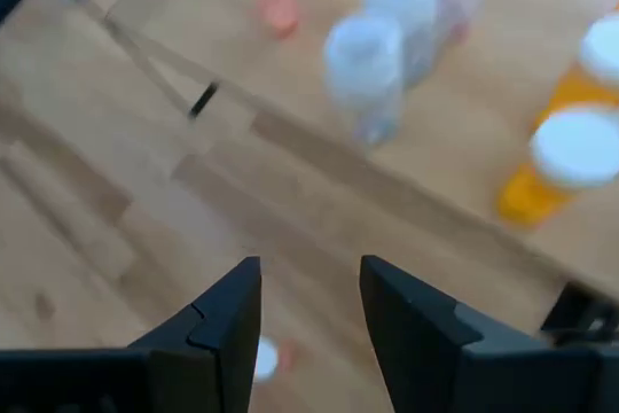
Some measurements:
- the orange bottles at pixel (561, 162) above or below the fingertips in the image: Above.
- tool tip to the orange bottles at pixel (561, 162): 0.082 m.
